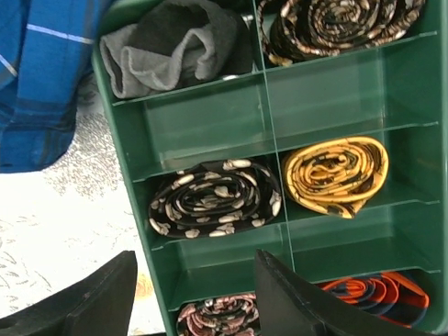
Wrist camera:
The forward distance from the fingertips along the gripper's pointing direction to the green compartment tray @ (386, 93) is 20.2 cm.
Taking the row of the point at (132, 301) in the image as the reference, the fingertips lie above it.
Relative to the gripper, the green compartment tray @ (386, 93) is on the right.
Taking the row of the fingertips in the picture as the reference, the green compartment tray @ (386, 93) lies above it.
